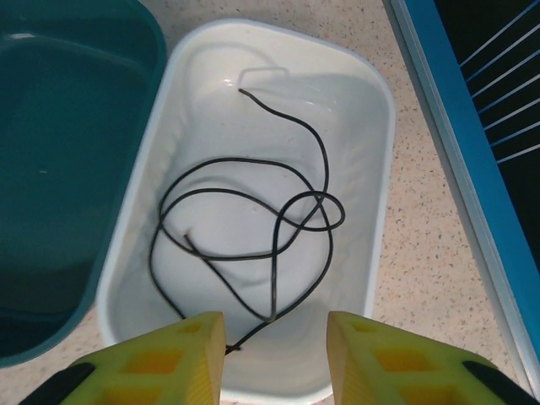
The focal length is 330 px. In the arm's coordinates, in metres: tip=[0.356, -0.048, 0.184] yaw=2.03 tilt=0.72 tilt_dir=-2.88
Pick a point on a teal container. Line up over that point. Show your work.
Teal container: at (83, 62)
Spot straight below the gripper: (239, 303)
Error right in the picture: about -0.133 m
Error up in the picture: about 0.193 m
Picture right, in the arm's axes = (cos(yaw), sin(yaw)) = (cos(2.03), sin(2.03)) = (-0.443, 0.896)
Picture up, in the arm's axes = (-sin(yaw), cos(yaw)) = (-0.896, -0.443)
Move = error right * picture right + error up * picture up = -0.133 * (-0.443, 0.896) + 0.193 * (-0.896, -0.443) = (-0.114, -0.205) m
Goal = tip + move = (0.356, -0.048) + (-0.114, -0.205) = (0.242, -0.253) m
Distance to move = sqrt((-0.114)^2 + (-0.205)^2) = 0.235 m
Already lined up (within 0.02 m)? 0.235 >= 0.02, so no
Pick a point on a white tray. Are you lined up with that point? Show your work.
White tray: at (314, 80)
Spot straight below the gripper: (239, 303)
Error right in the picture: about 0.057 m
Error up in the picture: about 0.177 m
Picture right, in the arm's axes = (cos(yaw), sin(yaw)) = (cos(2.03), sin(2.03)) = (-0.443, 0.896)
Picture up, in the arm's axes = (-sin(yaw), cos(yaw)) = (-0.896, -0.443)
Move = error right * picture right + error up * picture up = 0.057 * (-0.443, 0.896) + 0.177 * (-0.896, -0.443) = (-0.184, -0.027) m
Goal = tip + move = (0.356, -0.048) + (-0.184, -0.027) = (0.172, -0.075) m
Distance to move = sqrt((-0.184)^2 + (-0.027)^2) = 0.186 m
Lined up (within 0.02 m)? 0.186 >= 0.02, so no
